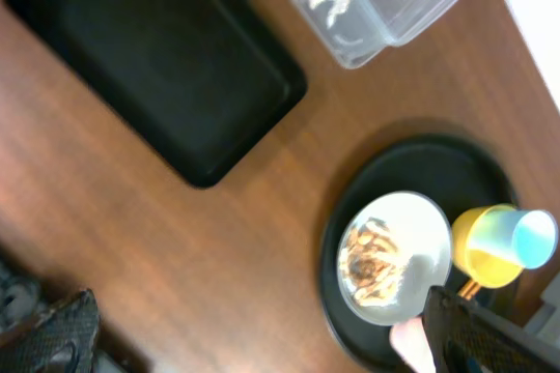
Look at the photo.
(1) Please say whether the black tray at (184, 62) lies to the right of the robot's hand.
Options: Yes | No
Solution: No
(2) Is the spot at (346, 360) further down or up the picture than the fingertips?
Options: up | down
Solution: down
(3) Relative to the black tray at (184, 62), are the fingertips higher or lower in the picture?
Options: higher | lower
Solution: lower
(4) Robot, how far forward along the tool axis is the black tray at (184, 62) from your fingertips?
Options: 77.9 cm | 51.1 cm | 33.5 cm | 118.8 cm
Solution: 33.5 cm
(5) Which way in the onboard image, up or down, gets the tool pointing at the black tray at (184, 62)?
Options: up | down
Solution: up
